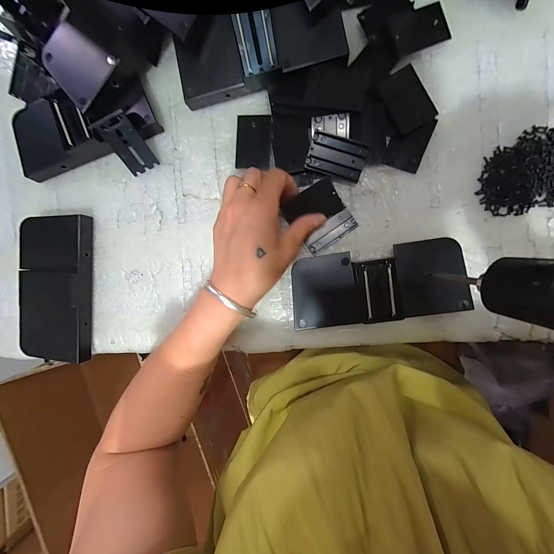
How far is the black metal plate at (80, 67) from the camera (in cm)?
25.2
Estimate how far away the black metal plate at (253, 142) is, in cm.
26.6
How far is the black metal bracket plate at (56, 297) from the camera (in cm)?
29.4
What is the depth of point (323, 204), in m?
0.26
